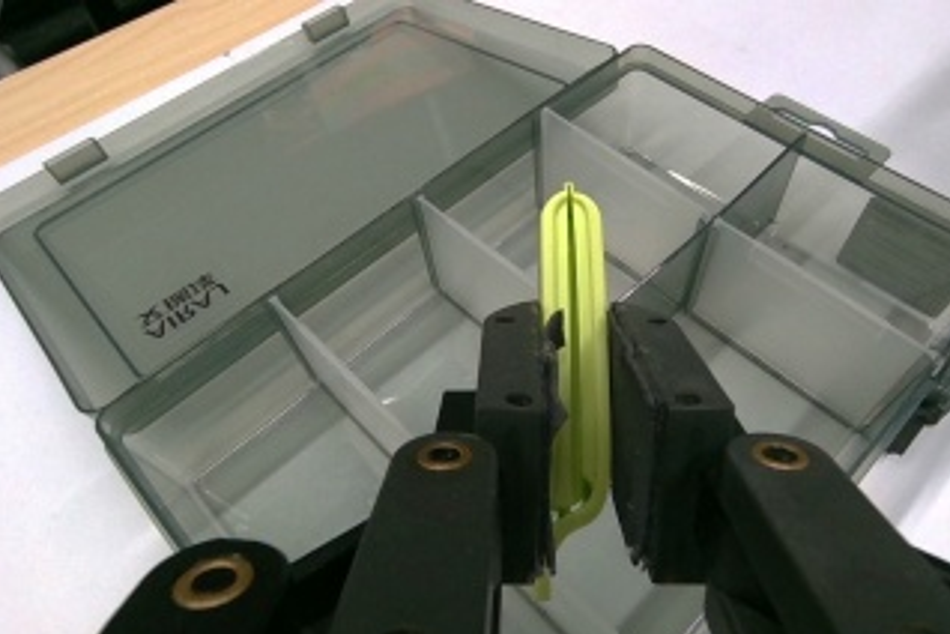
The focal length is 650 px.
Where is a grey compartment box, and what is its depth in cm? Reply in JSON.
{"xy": [261, 255], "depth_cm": 22.8}
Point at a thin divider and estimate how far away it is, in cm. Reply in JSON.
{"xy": [324, 363], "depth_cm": 16.2}
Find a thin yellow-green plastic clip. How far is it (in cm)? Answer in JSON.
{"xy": [572, 261], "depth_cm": 9.9}
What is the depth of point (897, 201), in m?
0.184
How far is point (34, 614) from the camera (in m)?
0.166
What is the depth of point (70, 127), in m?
0.305
